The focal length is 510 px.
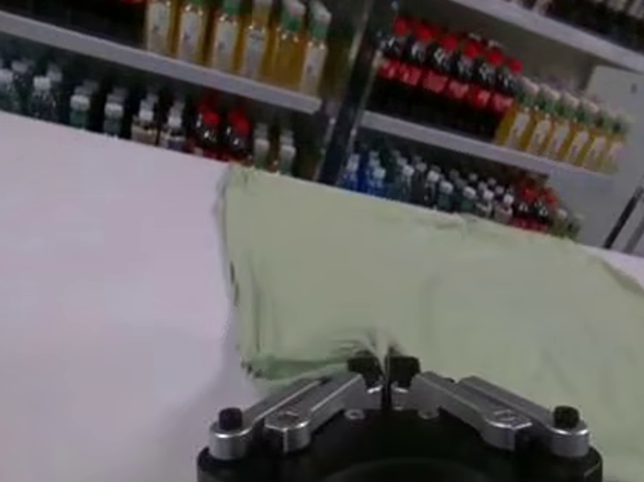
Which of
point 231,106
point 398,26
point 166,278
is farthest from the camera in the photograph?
point 231,106

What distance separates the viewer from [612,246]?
1.50 meters

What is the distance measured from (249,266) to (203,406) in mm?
153

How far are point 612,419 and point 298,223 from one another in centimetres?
33.6

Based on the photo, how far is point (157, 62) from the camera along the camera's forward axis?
1.18 m

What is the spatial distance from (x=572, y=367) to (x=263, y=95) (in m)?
1.00

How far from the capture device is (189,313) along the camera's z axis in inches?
14.41

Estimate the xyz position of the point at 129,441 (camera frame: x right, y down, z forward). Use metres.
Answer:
(-0.100, 0.105, 0.270)

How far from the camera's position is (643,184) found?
4.619 ft

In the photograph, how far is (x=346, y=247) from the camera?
20.42 inches

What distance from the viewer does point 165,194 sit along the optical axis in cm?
49.6

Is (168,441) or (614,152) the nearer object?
(168,441)

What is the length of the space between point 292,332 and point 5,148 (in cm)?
32.5

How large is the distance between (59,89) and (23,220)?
0.99m

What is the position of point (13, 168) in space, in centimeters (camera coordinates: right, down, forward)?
(-26.8, -6.3, 45.4)

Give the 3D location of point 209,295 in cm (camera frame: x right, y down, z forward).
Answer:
(-8.4, 4.1, 38.9)

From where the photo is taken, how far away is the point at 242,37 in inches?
47.71

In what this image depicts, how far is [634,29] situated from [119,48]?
1.37 meters

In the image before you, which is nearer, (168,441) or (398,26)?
(168,441)

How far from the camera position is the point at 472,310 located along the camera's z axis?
48.6 cm

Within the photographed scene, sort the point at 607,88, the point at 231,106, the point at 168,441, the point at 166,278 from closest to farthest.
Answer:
the point at 168,441, the point at 166,278, the point at 231,106, the point at 607,88

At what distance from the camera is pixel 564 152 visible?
149.4cm

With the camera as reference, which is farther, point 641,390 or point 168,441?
point 641,390
